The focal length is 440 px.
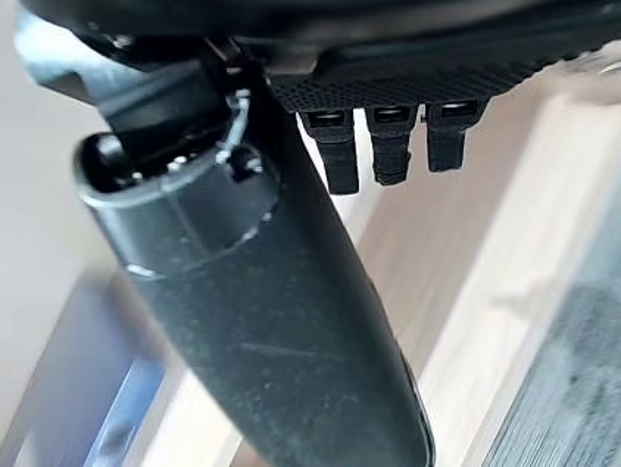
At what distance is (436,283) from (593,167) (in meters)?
0.267

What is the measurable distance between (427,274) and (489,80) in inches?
25.19

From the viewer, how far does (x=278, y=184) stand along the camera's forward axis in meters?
0.062

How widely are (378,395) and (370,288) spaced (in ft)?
0.063

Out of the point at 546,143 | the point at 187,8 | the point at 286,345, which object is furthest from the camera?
the point at 546,143

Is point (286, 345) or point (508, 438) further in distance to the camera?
point (508, 438)

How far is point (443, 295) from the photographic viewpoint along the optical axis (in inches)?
25.82

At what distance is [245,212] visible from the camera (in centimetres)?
6.1

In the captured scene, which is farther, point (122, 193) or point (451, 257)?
point (451, 257)

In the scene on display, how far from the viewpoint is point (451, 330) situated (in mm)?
634

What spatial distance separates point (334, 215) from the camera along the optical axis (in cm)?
7.2

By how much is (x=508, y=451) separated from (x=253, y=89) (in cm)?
69.6

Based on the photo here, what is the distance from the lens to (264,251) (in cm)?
6.4

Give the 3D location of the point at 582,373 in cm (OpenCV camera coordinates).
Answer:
(35.8, 18.5, 56.8)

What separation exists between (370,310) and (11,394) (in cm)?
69.4

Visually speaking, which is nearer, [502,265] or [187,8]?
[187,8]

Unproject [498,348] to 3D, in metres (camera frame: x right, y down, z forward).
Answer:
(0.251, 0.154, 0.584)

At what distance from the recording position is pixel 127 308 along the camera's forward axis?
475mm

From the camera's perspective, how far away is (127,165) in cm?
6.4

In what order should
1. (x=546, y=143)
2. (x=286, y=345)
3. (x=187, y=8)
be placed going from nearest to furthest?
(x=187, y=8) < (x=286, y=345) < (x=546, y=143)

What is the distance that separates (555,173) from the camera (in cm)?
58.0

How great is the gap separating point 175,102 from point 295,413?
0.054m

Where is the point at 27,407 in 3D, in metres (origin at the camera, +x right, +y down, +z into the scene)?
(-0.354, 0.217, 0.587)
